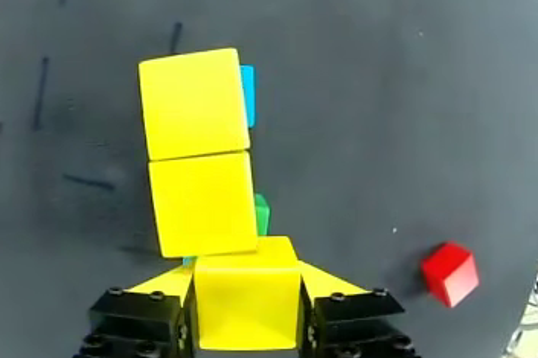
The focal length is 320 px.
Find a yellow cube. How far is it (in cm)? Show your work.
Pixel: (192, 98)
Edges: (187, 55), (199, 154)
Span in pixels = sqrt((199 - 187)^2 + (154 - 55)^2) = 100 px
True span ≈ 3.0 cm
Distance from the camera = focal length * true span / span in pixels = 320 * 3.0 / 100 = 9.6 cm
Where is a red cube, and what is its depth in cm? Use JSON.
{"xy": [450, 273], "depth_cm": 16.6}
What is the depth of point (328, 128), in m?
0.186
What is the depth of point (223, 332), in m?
0.094
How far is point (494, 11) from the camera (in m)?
0.193
